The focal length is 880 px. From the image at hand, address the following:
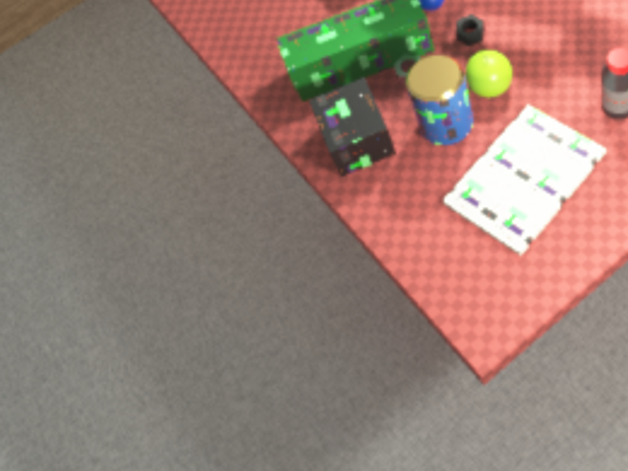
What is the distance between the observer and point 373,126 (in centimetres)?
112.8

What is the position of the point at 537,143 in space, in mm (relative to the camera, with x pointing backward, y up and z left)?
(-1112, 117, -291)

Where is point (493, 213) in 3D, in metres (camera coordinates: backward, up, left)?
(-1.083, 0.026, -0.226)

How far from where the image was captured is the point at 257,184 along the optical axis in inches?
80.90

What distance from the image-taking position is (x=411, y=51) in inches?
48.36

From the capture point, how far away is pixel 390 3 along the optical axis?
3.962 ft

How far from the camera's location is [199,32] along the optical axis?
1.381 meters

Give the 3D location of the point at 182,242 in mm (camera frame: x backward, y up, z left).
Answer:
(-2036, -13, 289)

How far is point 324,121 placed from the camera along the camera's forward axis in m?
1.153

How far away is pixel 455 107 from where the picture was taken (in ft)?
3.573

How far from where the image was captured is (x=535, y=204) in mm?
1073

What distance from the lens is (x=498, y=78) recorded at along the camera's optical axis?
3.711 feet
